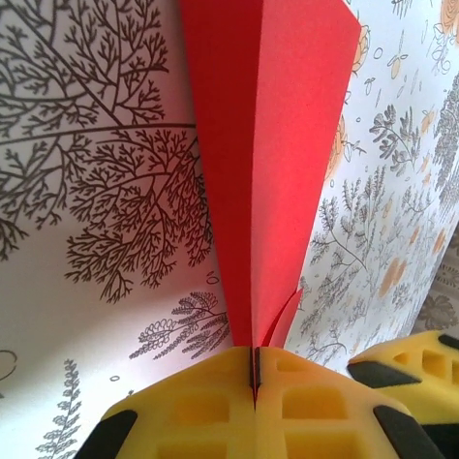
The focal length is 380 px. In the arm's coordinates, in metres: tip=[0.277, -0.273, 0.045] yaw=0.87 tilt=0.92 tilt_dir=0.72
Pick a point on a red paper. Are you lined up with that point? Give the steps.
Red paper: at (270, 56)
Spot straight below the gripper: (170, 311)
Error right in the picture: about 0.028 m
Error up in the picture: about 0.066 m
Picture right, in the arm's axes = (cos(yaw), sin(yaw)) = (cos(0.87), sin(0.87)) = (0.645, 0.764)
Picture up, in the arm's axes = (-sin(yaw), cos(yaw)) = (-0.764, 0.645)
Move = error right * picture right + error up * picture up = 0.028 * (0.645, 0.764) + 0.066 * (-0.764, 0.645) = (-0.032, 0.064) m
New position = tip + move = (0.277, -0.273) + (-0.032, 0.064) = (0.245, -0.209) m
Distance to move = sqrt((-0.032)^2 + 0.064^2) = 0.072 m
Lined up (within 0.02 m)? 0.072 >= 0.02, so no
